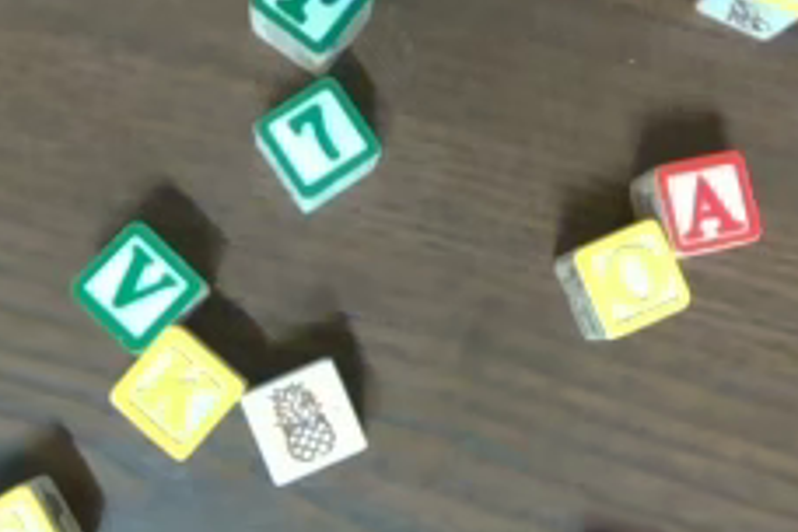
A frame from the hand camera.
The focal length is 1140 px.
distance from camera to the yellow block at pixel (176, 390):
34cm
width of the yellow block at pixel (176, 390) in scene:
3cm
